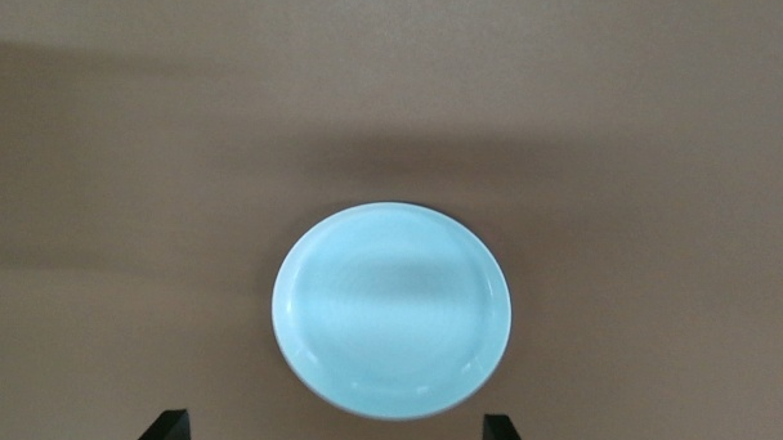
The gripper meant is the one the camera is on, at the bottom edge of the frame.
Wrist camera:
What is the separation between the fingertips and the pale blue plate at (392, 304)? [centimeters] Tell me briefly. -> Close to 22.7 cm.
